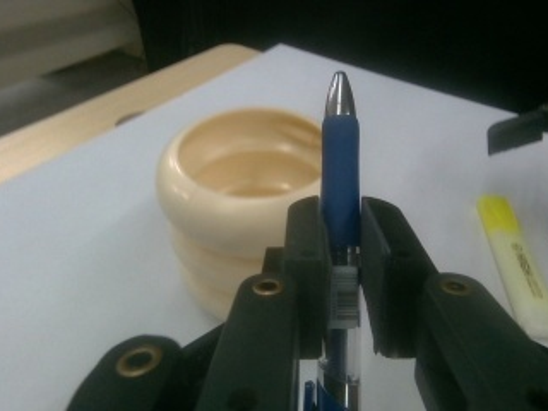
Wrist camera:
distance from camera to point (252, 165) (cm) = 23.9
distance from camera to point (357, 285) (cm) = 9.0
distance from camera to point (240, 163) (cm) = 23.6
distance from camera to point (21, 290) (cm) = 24.5
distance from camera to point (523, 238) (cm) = 25.8
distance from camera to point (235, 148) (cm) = 23.0
